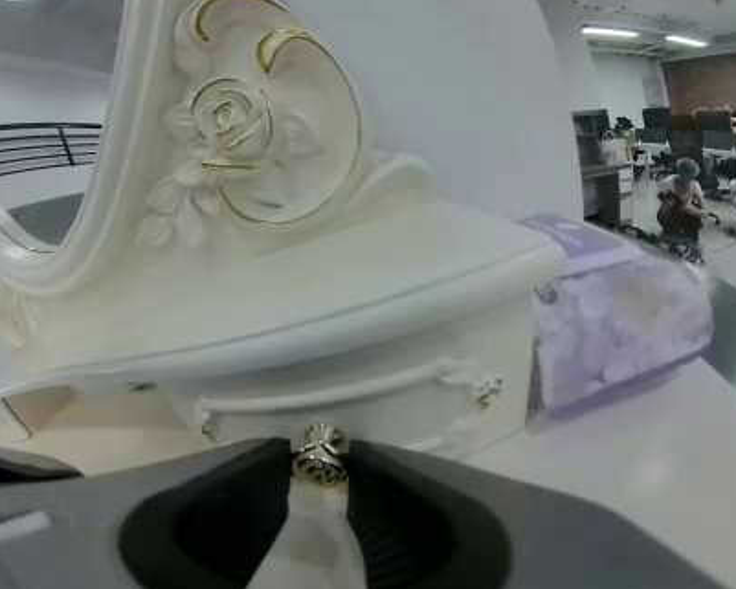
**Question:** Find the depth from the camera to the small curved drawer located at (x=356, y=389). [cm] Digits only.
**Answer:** 10.2

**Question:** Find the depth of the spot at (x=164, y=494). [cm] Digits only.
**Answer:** 4.3

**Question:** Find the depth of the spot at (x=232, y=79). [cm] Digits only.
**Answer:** 14.9

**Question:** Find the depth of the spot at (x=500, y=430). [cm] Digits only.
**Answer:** 12.0

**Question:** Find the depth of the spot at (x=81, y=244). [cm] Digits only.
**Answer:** 18.2

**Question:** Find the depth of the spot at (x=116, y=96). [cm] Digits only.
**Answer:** 13.4

